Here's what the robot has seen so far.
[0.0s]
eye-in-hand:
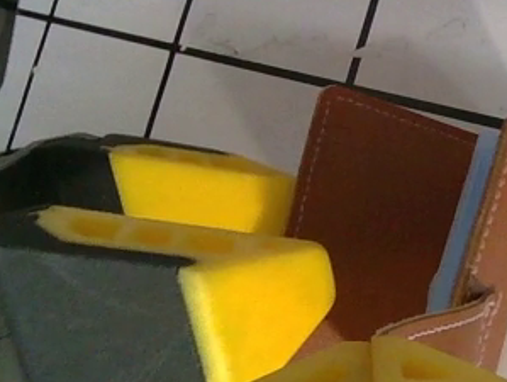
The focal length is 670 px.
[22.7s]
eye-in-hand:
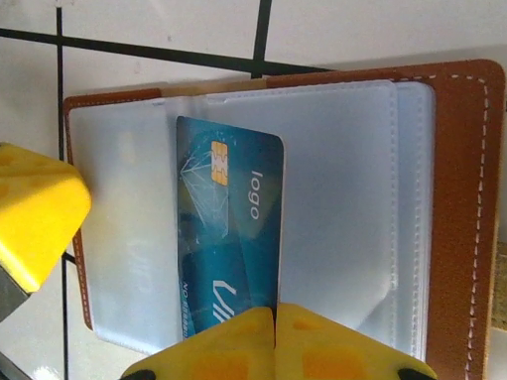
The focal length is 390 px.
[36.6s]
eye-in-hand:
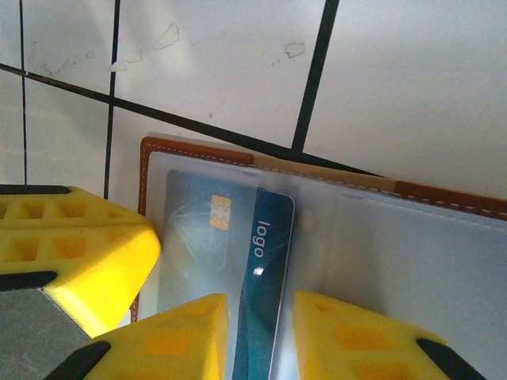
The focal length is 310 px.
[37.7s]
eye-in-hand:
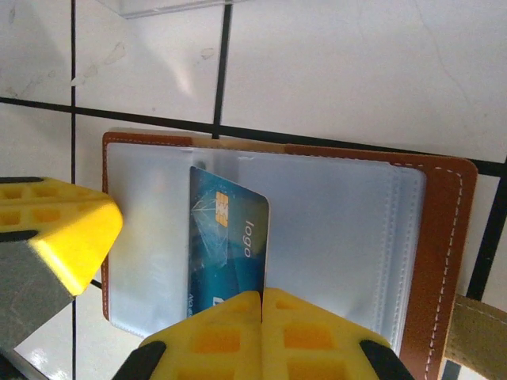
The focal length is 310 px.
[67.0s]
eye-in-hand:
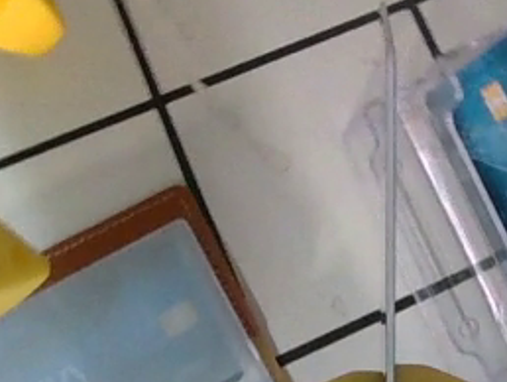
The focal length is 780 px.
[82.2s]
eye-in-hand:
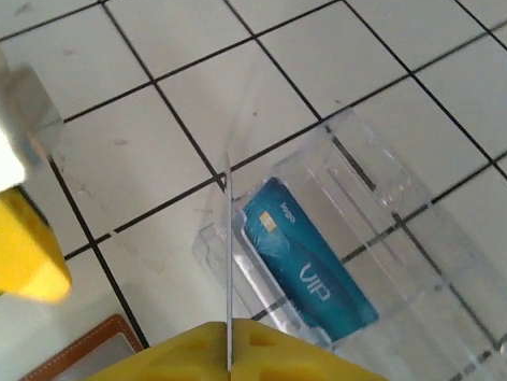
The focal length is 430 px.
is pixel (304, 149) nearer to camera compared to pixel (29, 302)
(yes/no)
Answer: no
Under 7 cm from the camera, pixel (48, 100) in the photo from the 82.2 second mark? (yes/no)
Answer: no
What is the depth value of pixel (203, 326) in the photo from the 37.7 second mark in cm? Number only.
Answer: 7.1
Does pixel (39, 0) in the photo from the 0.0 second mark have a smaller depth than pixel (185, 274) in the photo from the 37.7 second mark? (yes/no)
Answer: no
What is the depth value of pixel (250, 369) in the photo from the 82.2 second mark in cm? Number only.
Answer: 6.9
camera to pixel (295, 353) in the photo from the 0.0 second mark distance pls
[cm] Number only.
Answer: 16.0
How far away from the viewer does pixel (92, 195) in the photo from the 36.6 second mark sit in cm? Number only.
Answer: 12.2
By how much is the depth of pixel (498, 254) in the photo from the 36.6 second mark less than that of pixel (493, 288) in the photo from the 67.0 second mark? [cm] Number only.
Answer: 20.2
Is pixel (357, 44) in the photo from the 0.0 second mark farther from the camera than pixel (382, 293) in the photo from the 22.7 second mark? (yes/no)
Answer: yes
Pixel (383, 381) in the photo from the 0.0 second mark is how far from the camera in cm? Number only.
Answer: 7.8
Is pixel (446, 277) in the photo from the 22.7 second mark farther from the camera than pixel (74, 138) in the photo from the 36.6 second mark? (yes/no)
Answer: no
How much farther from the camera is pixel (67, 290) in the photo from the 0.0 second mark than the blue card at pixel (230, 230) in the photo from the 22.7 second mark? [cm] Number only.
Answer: 2.1
